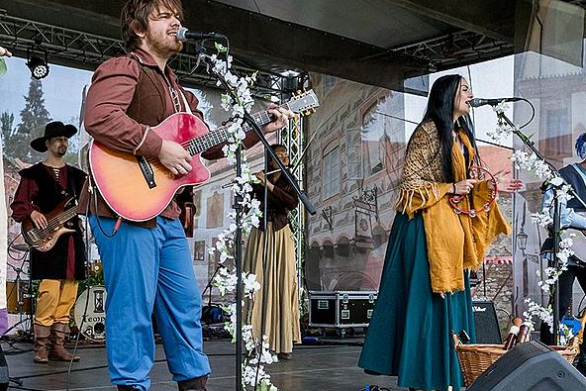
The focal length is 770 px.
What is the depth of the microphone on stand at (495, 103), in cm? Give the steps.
Endpoints: (469, 101), (527, 100)
Actual size ~ 27.4 cm
Size in the image = sqrt((527 - 469)**2 + (101 - 100)**2) = 58 px
Depth = focal length * actual size / size in the image = 770 * 27.4 / 58 = 363.8 cm
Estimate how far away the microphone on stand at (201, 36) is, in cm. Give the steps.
Endpoints: (176, 35), (226, 36)
Actual size ~ 18.2 cm
Size in the image = sqrt((226 - 176)**2 + (36 - 35)**2) = 50 px
Depth = focal length * actual size / size in the image = 770 * 18.2 / 50 = 280.3 cm
